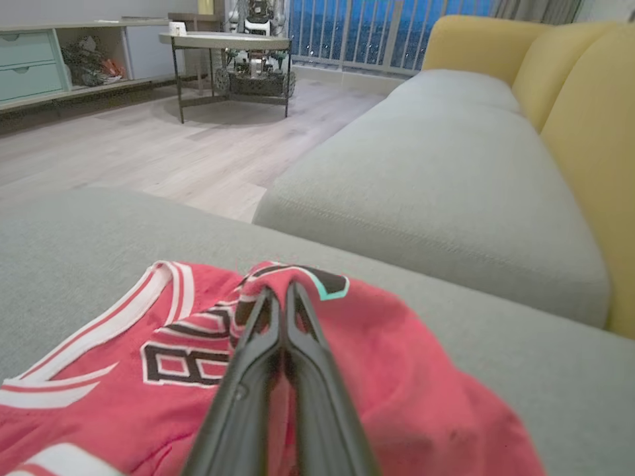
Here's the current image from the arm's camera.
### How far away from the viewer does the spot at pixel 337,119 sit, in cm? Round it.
213

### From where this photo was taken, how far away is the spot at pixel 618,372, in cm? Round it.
27

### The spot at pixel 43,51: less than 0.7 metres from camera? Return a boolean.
False

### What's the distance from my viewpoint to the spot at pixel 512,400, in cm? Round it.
24

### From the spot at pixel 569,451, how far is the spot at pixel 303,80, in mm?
3338

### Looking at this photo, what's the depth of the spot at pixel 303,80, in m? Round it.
3.12

